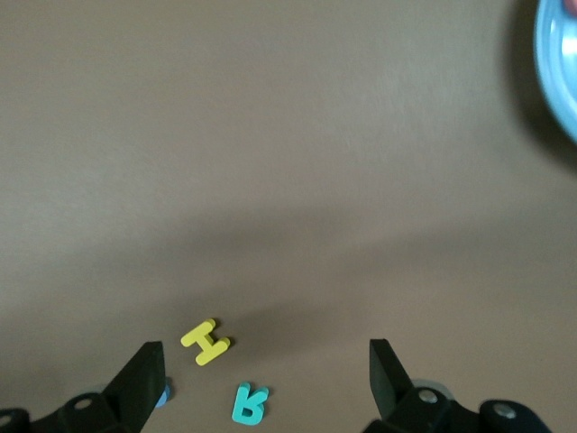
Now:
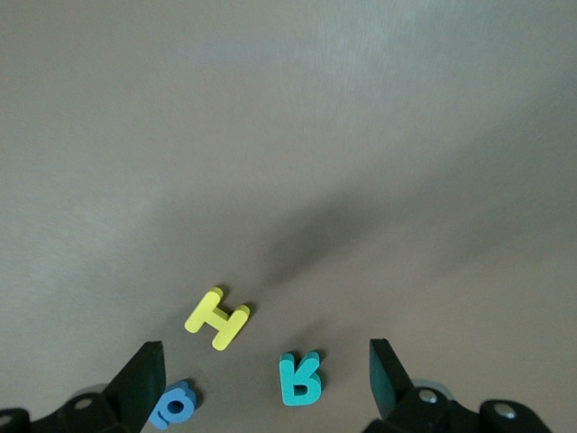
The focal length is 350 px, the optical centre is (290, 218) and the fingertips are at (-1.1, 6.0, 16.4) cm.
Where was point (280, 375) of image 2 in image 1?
[236, 397]
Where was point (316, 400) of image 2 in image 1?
[257, 423]
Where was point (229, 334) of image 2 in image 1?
[210, 355]
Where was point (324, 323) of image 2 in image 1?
[280, 368]
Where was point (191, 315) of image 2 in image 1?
[187, 333]
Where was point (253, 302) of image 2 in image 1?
[234, 338]
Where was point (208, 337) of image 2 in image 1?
[194, 353]
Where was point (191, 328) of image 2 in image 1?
[184, 343]
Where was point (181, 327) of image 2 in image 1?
[177, 339]
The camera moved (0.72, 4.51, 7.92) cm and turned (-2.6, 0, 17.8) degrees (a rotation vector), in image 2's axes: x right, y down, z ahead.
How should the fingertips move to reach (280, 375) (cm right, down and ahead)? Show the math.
In image 1: (236, 397)
Lens distortion: small
Corrected for the turn = (236, 397) rotated by (2.6, 0, -17.8) degrees = (291, 385)
Shift in x = 291 - 280 = 11 px
Pixels from centre = 291 - 290 = 1 px
Depth = (focal length * move right - pixels from centre * move ahead) / shift = (350 * 0.72 - 1 * 7.92) / 11 = (252 - 7.92) / 11 = 244.08 / 11 = 22.2 cm
Right of the camera = (x - centre x) * depth / focal length = (280 - 290) * 22.2 / 350 = -0.6 cm
Down from the camera = (y - centre y) * depth / focal length = (375 - 218) * 22.2 / 350 = 10.0 cm
From the fingertips = (right, down, depth) - fingertips = (-0.6, 10.0, 22.2) - (-1.1, 6.0, 16.4) = (0.5, 4.0, 5.8) cm
Between the fingers? no
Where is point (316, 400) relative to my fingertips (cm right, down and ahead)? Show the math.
In image 1: (257, 423)
Lens distortion: small
Corrected for the turn = (257, 423) rotated by (2.6, 0, -17.8) degrees = (318, 403)
Shift in y = 403 - 400 = 3 px, too small to triangulate
Estimated depth ~ 22.5 cm
Right of the camera = (x - centre x) * depth / focal length = (316 - 290) * 22.5 / 350 = 1.7 cm
Down from the camera = (y - centre y) * depth / focal length = (400 - 218) * 22.5 / 350 = 11.7 cm
From the fingertips = (right, down, depth) - fingertips = (1.7, 11.7, 22.5) - (-1.1, 6.0, 16.4) = (2.8, 5.7, 6.1) cm
Between the fingers? no
